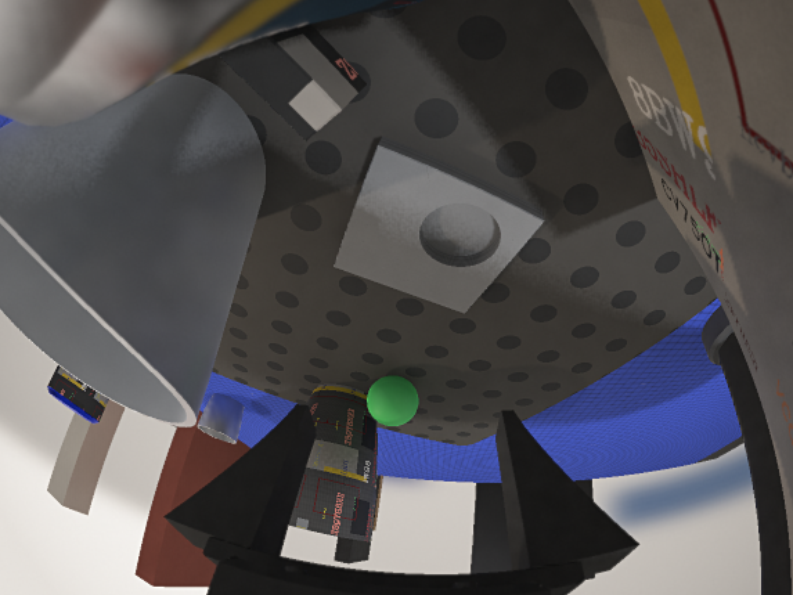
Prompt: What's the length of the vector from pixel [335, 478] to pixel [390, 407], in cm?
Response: 7.7

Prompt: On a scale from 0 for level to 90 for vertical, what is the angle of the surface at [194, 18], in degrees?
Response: 45

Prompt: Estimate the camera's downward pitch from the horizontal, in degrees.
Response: 40

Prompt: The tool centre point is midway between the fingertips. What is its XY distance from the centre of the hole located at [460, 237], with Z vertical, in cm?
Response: 2.0

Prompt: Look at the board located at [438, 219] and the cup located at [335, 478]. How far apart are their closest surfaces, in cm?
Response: 15.8

